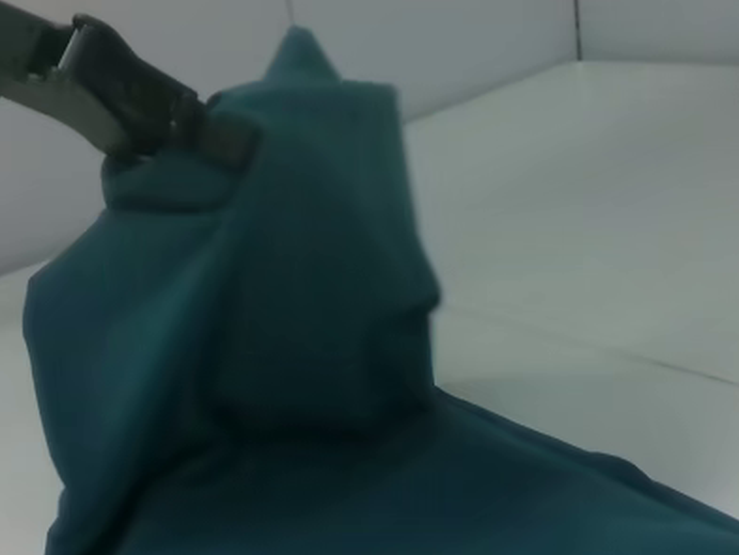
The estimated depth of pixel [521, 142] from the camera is 111.2 centimeters.
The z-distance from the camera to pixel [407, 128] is 123.0 centimeters.
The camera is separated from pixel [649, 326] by 68.3 centimeters.
